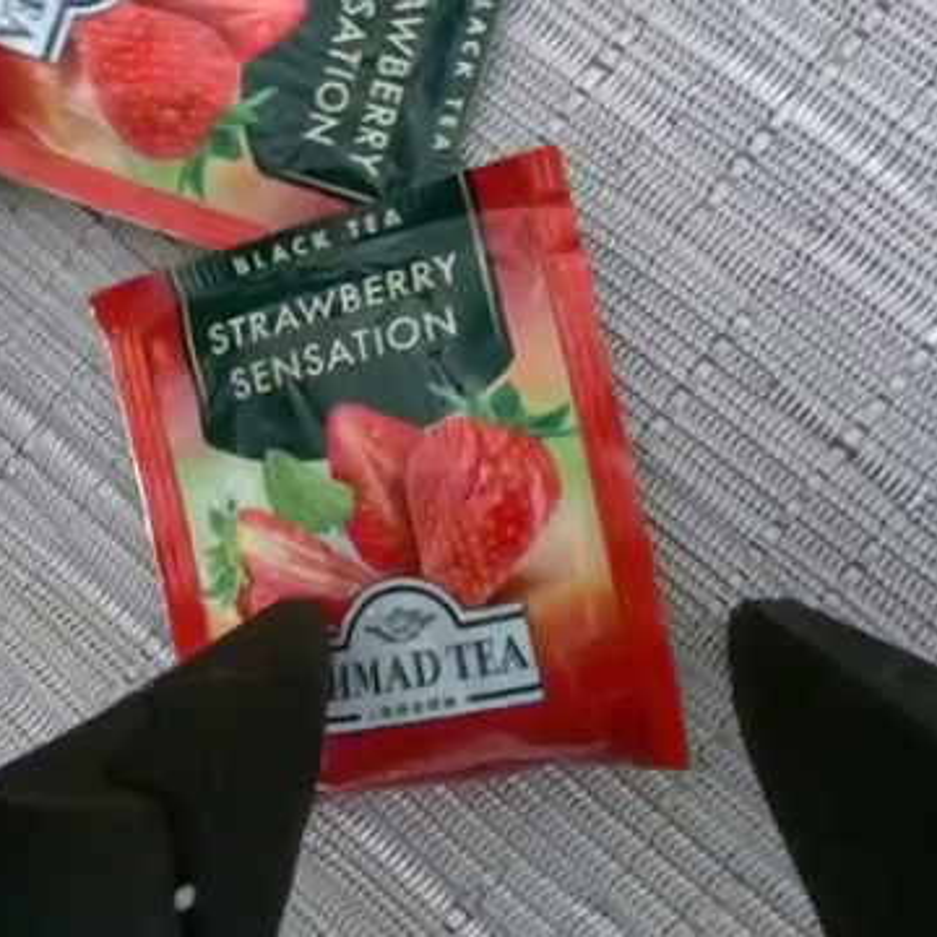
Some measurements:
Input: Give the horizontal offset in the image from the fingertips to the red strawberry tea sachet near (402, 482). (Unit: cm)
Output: Probably 1.7 centimeters left.
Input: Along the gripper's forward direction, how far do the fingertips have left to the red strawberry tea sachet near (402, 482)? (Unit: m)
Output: I'd say 0.006 meters.
